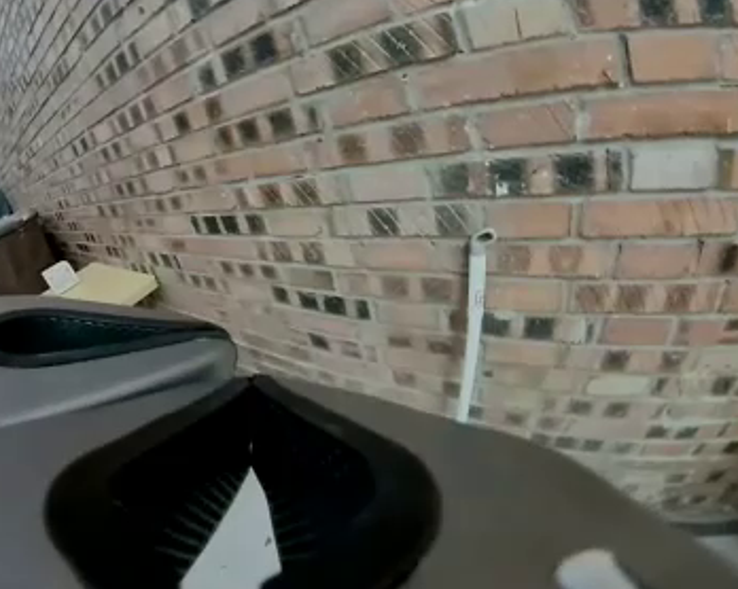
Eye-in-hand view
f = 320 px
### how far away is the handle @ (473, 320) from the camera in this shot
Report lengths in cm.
52.2 centimeters

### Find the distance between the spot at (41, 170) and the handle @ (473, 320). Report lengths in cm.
172.3 centimeters

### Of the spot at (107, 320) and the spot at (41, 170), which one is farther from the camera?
The spot at (41, 170)

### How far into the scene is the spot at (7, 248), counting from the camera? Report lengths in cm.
83.9 centimeters

